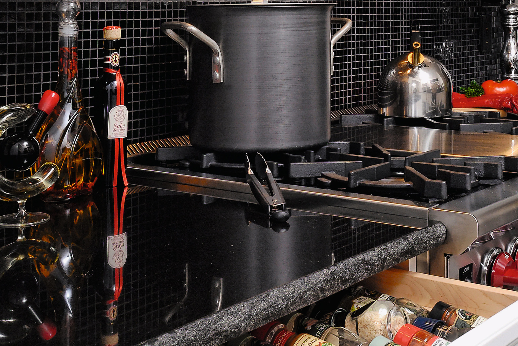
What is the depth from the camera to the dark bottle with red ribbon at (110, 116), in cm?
129.6
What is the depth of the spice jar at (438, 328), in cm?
92.4
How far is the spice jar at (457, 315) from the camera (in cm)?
95.9
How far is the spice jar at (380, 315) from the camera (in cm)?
97.8
